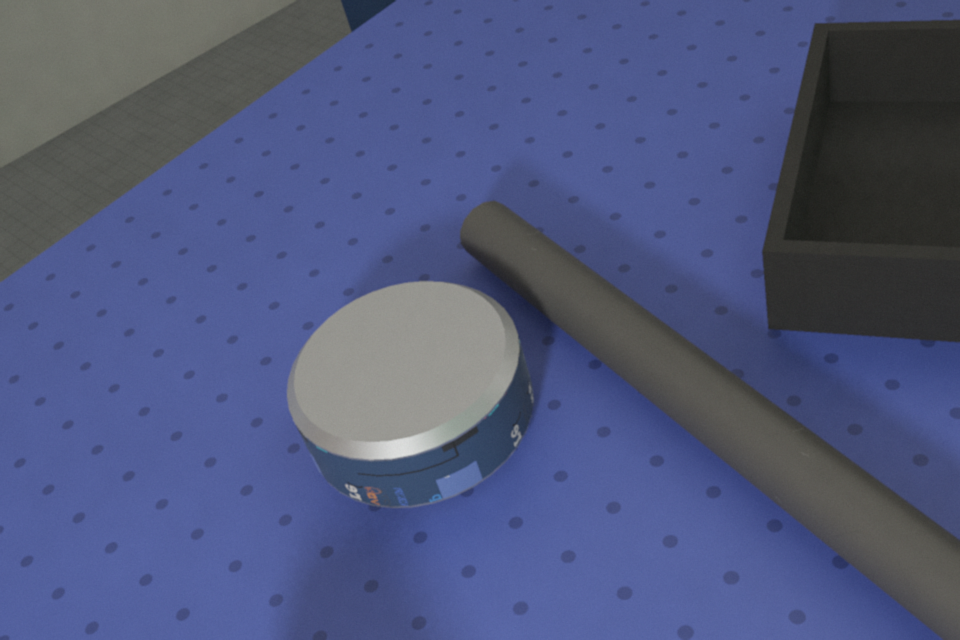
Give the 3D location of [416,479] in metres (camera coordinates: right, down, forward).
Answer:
(-0.021, 0.054, 0.399)

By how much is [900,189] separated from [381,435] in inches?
9.09

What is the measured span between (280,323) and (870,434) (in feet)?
0.791

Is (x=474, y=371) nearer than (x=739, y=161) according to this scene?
Yes

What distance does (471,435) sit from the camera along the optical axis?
395mm

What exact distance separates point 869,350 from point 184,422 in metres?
0.261

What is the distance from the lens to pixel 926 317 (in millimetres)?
409

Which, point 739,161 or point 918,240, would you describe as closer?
point 918,240

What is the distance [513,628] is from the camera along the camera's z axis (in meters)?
0.371

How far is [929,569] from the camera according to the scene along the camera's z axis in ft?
1.074

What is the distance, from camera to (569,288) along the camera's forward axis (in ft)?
1.442

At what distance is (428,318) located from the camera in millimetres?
429

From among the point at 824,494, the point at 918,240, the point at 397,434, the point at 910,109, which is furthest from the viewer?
the point at 910,109

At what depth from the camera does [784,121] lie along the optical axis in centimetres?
52.1

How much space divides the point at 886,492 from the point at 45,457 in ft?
1.043

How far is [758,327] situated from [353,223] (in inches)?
7.64

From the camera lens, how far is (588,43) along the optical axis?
60.2 centimetres

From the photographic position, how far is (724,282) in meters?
0.459

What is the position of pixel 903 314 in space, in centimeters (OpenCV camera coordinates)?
(14.6, -0.2, 41.1)

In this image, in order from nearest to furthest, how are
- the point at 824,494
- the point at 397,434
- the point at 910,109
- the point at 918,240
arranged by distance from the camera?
the point at 824,494, the point at 397,434, the point at 918,240, the point at 910,109

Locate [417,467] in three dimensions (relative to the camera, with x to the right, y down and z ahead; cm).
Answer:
(-2.1, 4.9, 39.5)

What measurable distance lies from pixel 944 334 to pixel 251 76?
215.5 centimetres

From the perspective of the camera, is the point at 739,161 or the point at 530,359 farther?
the point at 739,161
